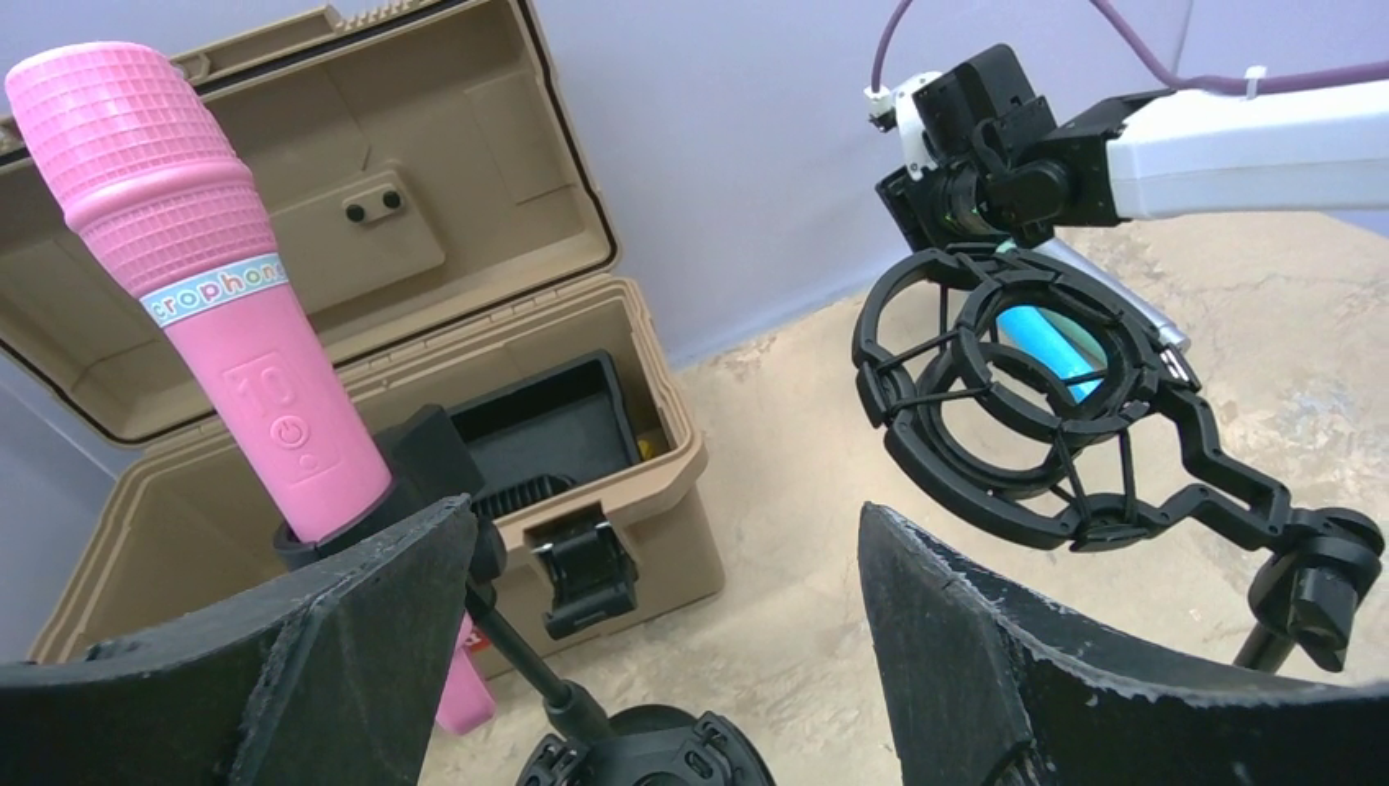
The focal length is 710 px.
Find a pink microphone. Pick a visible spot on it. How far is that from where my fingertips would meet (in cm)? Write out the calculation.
Where the fingertips would meet: pixel (667, 515), depth ~ 14.8 cm
Pink microphone: pixel (146, 176), depth ~ 17.9 cm
Ahead = object depth - fingertip depth = 17.9 - 14.8 = 3.1 cm
Right of the fingertips ~ -13.6 cm
Down from the fingertips ~ -8.2 cm
Straight-line distance = sqrt(ahead**2 + right**2 + down**2) = sqrt(3.1**2 + (-13.6)**2 + (-8.2)**2) = 16.2 cm
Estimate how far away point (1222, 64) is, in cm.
75.6
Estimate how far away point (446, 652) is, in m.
0.128
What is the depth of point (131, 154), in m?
0.178
